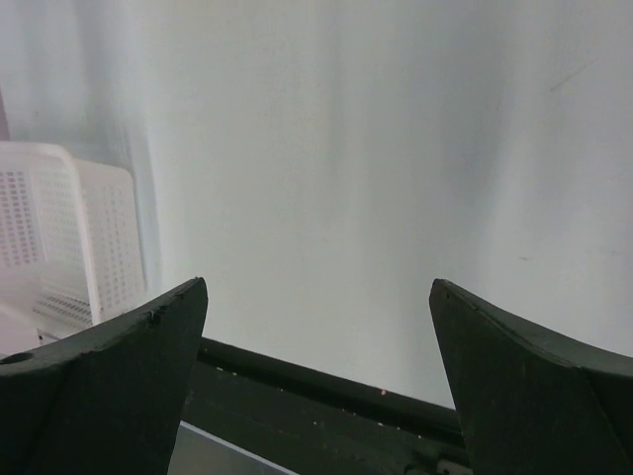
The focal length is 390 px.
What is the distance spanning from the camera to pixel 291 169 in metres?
0.421

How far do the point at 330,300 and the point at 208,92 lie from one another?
0.280 meters

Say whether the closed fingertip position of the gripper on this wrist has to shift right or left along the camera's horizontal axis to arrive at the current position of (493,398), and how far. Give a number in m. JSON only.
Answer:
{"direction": "right", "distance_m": 0.047}

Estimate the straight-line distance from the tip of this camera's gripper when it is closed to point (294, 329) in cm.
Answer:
33.1

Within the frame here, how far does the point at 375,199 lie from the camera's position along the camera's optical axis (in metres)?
0.383

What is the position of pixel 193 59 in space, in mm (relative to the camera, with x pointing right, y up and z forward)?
(-140, 210, 448)

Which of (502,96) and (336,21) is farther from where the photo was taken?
(336,21)

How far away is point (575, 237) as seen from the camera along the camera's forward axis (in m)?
0.308

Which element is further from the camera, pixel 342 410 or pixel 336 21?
pixel 342 410

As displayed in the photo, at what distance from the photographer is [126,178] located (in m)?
0.529

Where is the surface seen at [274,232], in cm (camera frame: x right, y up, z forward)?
(-4.6, 0.8, 45.0)

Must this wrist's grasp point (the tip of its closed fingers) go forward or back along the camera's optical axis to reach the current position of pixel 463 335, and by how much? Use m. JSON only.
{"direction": "back", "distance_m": 0.034}

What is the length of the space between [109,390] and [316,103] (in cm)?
35.3

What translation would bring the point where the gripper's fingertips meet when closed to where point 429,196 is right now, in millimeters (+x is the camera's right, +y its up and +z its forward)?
(110, 56, 207)

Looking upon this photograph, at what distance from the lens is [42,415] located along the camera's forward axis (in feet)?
0.206

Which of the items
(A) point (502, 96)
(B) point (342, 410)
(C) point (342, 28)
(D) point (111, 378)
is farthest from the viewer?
(B) point (342, 410)

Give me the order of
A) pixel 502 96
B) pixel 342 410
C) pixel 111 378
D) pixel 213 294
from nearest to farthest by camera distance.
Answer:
pixel 111 378, pixel 502 96, pixel 342 410, pixel 213 294

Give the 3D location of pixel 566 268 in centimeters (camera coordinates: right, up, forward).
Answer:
(21.4, -2.6, 31.6)

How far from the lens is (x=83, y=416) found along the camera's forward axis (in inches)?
2.89

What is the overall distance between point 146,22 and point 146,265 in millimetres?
330

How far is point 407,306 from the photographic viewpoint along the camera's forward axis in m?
0.391

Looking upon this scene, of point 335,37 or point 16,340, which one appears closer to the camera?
point 335,37

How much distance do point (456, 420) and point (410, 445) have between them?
2.45 inches

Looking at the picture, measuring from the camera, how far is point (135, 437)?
93 mm

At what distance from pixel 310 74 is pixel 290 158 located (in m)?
0.088

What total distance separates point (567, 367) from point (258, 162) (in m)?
0.402

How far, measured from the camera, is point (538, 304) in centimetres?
33.3
